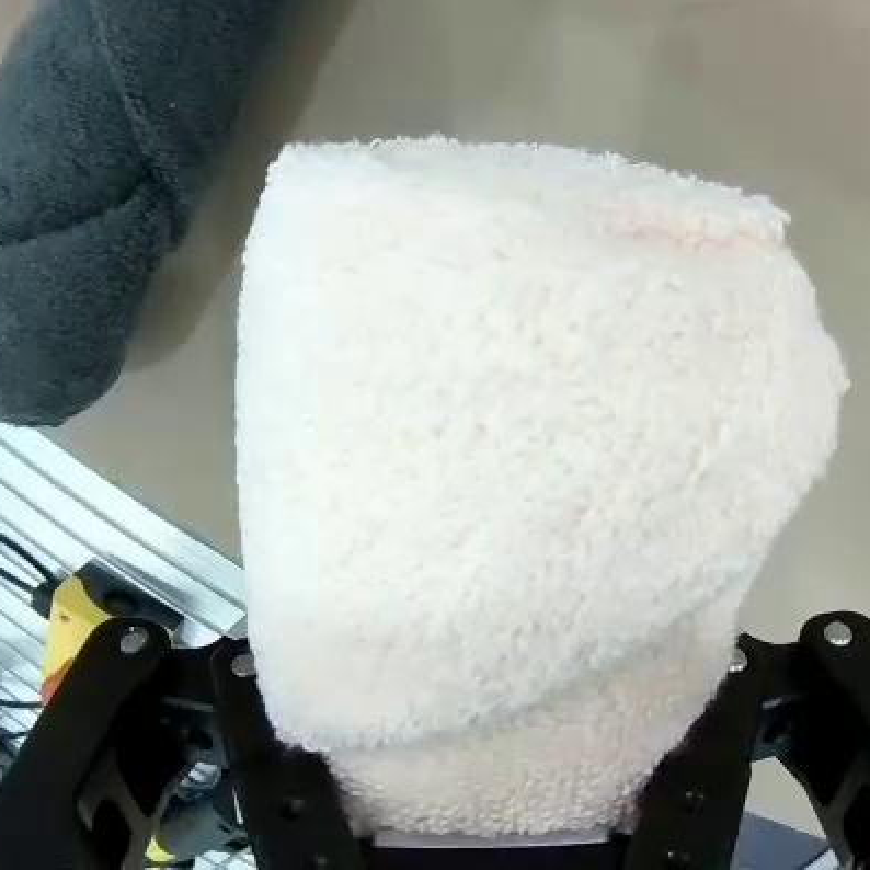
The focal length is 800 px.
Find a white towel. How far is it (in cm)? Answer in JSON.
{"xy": [540, 388], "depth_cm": 8.0}
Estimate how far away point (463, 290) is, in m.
0.080
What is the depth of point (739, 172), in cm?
23.8
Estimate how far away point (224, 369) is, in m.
0.273
